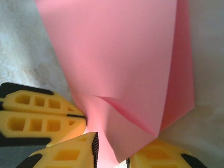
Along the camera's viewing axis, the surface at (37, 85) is 18.3 cm out.
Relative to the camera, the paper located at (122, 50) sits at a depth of 7.5 cm.
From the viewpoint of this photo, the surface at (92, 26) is 8.4 cm away.
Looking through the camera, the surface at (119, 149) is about 9.0 cm away.
